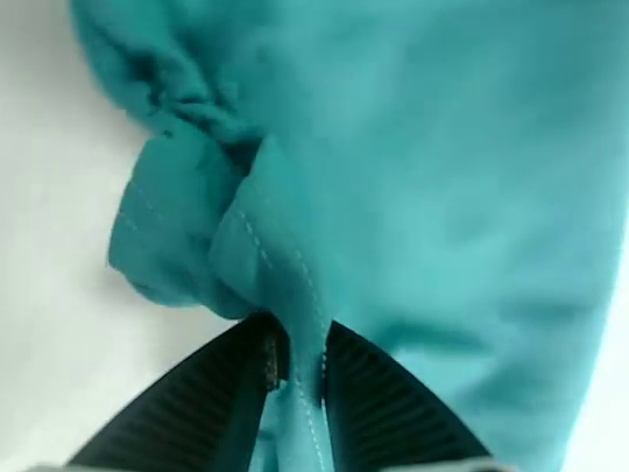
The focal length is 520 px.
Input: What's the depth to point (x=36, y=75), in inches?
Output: ~5.7 inches
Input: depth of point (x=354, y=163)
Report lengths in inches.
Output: ~5.7 inches
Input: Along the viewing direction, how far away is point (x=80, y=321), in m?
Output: ~0.179 meters
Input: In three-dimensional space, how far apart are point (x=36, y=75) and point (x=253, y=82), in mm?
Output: ~60 millimeters
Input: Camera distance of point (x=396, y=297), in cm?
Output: ~16.0 centimeters
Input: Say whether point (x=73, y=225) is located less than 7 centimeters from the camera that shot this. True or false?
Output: false
